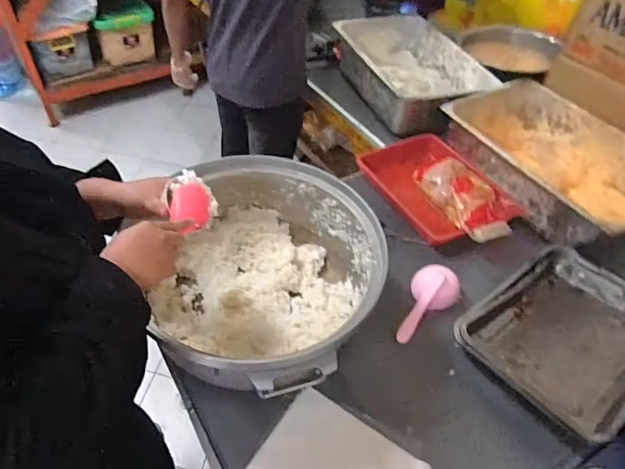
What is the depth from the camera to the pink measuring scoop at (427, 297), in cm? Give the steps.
Opposite edges: (395, 337), (460, 283)
Actual size across the view ≈ 17.1 cm
Apparent size = √((460 - 395)² + (337 - 283)²) = 85 px
Focal length ≈ 450 px
Distance = focal length × actual size / apparent size = 450 × 17.1 / 85 = 90.5 cm
